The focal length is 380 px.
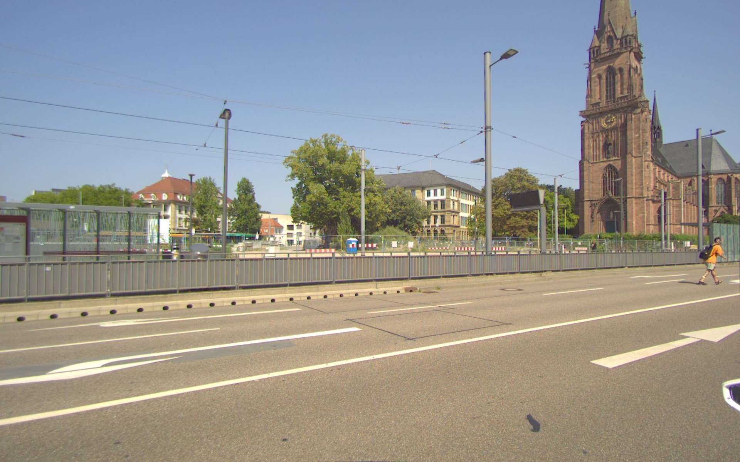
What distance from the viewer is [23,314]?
7.56 metres

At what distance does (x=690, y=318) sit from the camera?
691 centimetres

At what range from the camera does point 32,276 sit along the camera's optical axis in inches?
317

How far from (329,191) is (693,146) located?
52.9 metres

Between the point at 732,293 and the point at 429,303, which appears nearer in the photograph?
the point at 429,303

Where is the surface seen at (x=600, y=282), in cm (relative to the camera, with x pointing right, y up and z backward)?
(818, -167, -1366)

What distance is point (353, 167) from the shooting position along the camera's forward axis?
67056mm

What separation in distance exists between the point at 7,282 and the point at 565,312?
11.5 m

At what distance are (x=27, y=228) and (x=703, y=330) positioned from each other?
22.4 meters

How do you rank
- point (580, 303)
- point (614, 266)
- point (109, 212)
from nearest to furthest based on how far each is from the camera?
point (580, 303), point (109, 212), point (614, 266)

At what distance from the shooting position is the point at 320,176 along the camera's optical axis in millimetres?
68722

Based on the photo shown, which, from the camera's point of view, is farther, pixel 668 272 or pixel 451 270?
pixel 668 272

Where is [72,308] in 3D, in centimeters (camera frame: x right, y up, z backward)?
(-630, -151, -795)

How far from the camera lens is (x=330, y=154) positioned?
69.8 metres

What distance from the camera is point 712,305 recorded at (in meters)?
8.33

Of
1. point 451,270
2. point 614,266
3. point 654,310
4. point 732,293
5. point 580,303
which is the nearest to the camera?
point 654,310

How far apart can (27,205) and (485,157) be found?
18.1m

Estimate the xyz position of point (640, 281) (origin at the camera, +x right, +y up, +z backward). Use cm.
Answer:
(965, -165, -1369)

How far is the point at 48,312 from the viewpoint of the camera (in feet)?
25.3

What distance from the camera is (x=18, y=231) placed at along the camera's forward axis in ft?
52.0

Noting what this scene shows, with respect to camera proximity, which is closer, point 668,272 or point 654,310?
point 654,310

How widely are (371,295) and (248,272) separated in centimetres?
345

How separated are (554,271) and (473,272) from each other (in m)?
4.45
